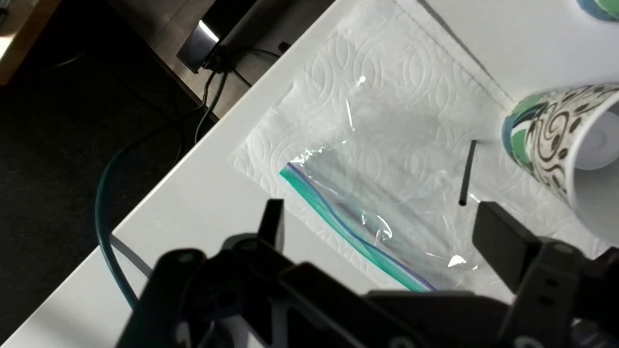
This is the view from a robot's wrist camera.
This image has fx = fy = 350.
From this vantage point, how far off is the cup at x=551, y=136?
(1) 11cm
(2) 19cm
2
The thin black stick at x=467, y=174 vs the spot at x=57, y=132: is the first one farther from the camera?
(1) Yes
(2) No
2
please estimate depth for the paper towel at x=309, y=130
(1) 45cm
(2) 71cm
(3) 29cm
3
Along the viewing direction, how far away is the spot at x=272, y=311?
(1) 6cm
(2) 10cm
2
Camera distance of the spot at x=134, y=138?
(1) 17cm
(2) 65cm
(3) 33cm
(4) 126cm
4
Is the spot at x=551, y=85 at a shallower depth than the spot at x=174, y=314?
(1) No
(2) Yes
1
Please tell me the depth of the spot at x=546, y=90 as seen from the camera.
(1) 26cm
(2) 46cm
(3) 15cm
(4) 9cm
1
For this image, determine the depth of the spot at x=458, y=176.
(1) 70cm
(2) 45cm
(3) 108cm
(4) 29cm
4
